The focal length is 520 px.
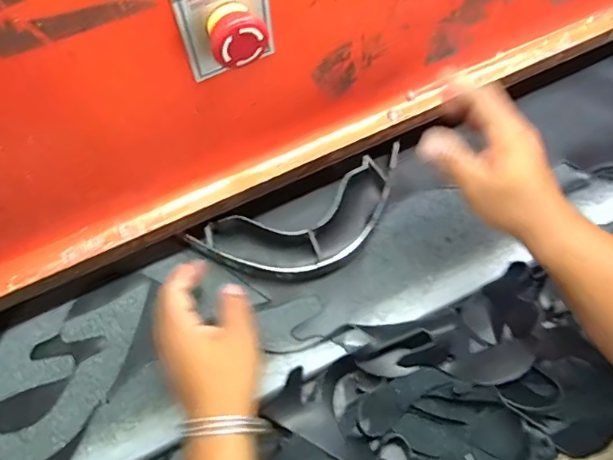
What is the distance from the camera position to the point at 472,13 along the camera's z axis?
44.5cm

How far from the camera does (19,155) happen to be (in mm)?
348

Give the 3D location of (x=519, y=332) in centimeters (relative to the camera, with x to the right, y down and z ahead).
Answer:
(21.0, 10.1, 50.3)

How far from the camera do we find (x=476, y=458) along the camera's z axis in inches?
17.69

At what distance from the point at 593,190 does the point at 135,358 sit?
0.49 meters

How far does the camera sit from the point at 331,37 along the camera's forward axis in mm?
394

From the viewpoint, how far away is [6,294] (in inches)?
16.98

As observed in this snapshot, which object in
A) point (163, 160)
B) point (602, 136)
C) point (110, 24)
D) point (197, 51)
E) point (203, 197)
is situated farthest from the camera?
point (602, 136)

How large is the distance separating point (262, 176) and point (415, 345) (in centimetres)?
21.0

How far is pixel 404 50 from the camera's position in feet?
1.47

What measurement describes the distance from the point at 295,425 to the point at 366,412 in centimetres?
6.5

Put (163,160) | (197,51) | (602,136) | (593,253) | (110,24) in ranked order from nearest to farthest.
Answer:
(110,24) < (197,51) < (593,253) < (163,160) < (602,136)

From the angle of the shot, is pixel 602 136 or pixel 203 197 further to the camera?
pixel 602 136

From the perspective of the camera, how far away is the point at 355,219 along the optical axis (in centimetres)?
51.8

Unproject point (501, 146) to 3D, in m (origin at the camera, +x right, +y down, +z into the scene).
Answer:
(0.148, -0.063, 0.388)

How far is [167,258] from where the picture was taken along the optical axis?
0.52 metres

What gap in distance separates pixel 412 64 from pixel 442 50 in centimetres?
3.0

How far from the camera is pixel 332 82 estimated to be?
43.5 cm

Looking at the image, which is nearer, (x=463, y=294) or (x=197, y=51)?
(x=197, y=51)

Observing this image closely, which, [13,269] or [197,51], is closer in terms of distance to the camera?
[197,51]

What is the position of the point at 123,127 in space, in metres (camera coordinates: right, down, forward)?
(-0.133, -0.074, 0.378)

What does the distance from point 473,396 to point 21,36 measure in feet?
1.40

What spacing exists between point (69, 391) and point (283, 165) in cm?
28.0
